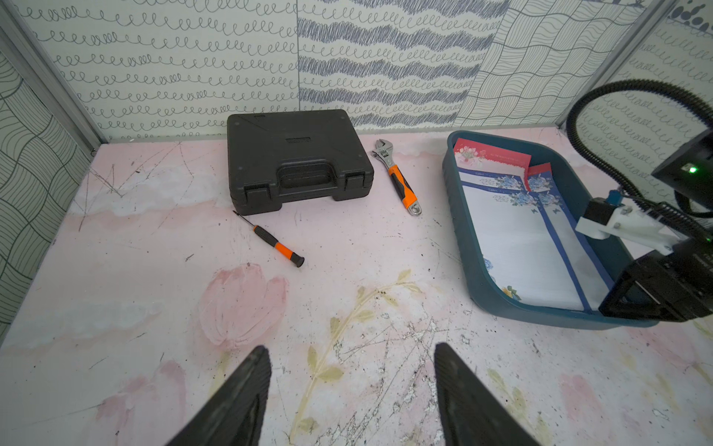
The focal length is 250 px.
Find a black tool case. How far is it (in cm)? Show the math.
Pixel: (295, 154)
Edges: (228, 165), (368, 158)
Size in the image = √((368 - 228)² + (165 - 158)²) = 140 px
Physical size ≈ 22.3 cm
Depth = focal length · physical size / size in the image = 250 · 22.3 / 140 = 39.8 cm
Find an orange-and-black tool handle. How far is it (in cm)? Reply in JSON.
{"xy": [258, 229], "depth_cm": 38.2}
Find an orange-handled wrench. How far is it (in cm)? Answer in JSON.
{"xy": [384, 147], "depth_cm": 53.9}
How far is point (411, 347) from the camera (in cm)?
32.2
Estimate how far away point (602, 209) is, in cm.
32.6
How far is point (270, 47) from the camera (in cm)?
44.1
